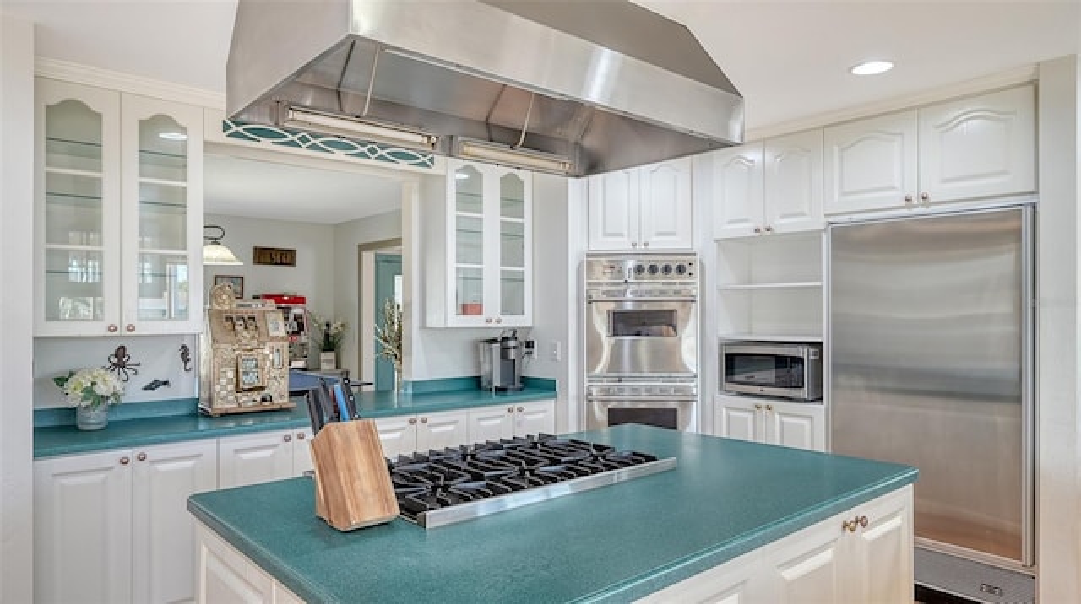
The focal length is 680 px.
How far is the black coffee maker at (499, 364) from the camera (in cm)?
410.9
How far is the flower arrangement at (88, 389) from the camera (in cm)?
284.8
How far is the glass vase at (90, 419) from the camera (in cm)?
288.5
